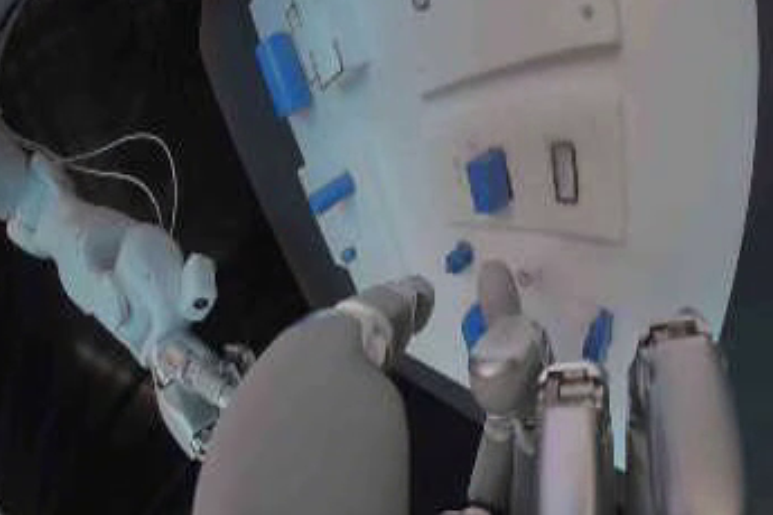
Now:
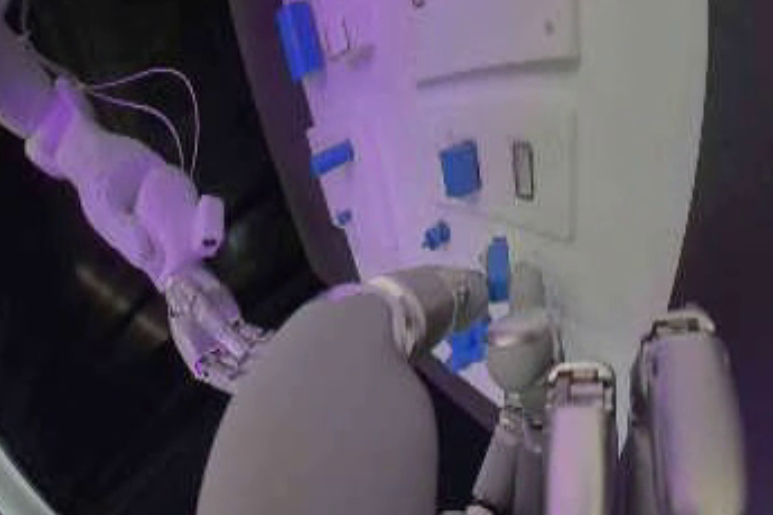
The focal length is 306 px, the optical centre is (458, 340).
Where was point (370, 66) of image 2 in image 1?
[368, 85]
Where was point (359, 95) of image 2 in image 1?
[356, 120]
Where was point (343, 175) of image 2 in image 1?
[344, 211]
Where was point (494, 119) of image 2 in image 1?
[525, 121]
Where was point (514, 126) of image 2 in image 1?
[551, 125]
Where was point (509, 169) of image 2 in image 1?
[548, 172]
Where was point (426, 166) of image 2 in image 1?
[443, 185]
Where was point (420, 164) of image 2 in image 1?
[435, 183]
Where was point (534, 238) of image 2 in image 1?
[579, 245]
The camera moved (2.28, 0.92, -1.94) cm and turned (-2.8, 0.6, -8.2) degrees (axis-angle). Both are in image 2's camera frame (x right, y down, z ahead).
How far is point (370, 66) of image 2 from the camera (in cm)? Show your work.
Match in image 1: (368, 85)
Lens distortion: too large to triangulate
Estimated depth ~ 18.8 cm
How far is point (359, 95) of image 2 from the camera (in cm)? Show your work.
Match in image 1: (356, 120)
Lens distortion: too large to triangulate
Estimated depth ~ 21.3 cm
